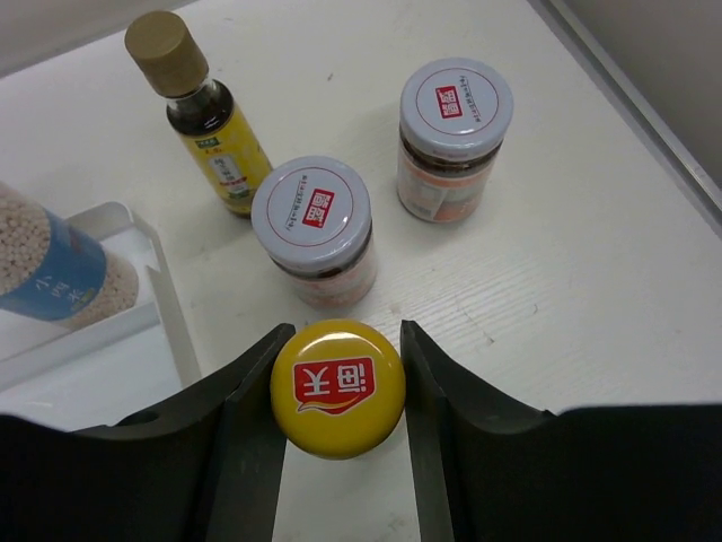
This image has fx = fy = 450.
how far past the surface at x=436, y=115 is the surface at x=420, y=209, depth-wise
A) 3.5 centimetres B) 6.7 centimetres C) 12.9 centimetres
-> B) 6.7 centimetres
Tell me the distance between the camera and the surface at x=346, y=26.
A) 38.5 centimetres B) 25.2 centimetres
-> A) 38.5 centimetres
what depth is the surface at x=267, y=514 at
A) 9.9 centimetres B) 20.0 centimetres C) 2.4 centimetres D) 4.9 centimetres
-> A) 9.9 centimetres
